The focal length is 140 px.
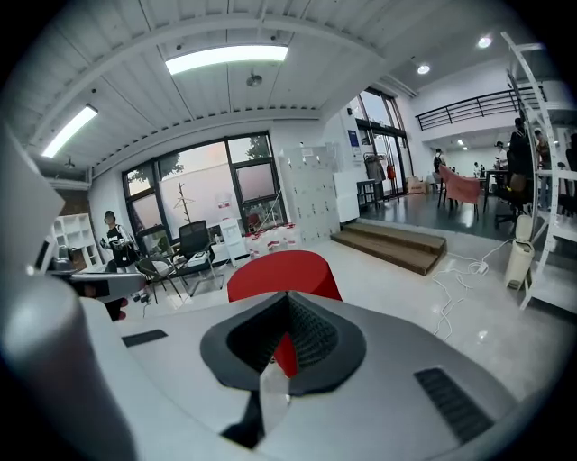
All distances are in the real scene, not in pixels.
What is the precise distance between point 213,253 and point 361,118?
5148mm

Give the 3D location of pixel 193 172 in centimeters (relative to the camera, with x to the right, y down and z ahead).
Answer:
(-200.4, -112.5, 234.7)

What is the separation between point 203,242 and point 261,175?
5.980 feet

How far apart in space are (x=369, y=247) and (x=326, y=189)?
127.7 centimetres

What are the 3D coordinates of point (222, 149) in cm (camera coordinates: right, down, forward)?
(-143.1, -163.1, 244.5)

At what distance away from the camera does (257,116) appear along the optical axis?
218.8cm

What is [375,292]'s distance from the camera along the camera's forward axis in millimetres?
1088

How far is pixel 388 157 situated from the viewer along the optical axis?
3.65 m

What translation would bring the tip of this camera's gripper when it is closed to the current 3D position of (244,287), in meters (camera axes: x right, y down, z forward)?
(-0.193, 0.211, 0.439)

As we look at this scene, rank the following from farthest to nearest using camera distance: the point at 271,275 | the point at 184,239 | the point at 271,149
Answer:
1. the point at 271,149
2. the point at 184,239
3. the point at 271,275

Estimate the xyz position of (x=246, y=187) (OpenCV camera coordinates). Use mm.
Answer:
(-938, -835, 2755)

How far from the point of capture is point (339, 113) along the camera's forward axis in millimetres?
2752

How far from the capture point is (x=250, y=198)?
281.7 cm

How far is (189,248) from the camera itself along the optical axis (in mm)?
1702

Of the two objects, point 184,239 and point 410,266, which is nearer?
point 410,266

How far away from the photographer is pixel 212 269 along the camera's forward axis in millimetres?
1559

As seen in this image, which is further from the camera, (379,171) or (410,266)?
(379,171)

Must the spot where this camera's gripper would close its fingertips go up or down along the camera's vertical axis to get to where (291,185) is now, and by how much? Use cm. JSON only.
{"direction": "up", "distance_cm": 75.5}

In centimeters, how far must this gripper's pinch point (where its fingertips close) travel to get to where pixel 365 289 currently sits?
140.3

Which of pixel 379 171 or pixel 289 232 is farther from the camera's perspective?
pixel 379 171

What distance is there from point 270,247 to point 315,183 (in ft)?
4.62

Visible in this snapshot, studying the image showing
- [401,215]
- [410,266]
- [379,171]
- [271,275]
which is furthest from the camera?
[379,171]

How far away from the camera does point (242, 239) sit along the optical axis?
2.27m

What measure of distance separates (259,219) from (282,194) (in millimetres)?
739

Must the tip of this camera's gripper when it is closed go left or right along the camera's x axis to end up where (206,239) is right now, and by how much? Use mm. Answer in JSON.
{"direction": "left", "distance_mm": 1207}

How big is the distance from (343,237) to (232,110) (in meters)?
3.15

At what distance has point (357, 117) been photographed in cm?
318.6
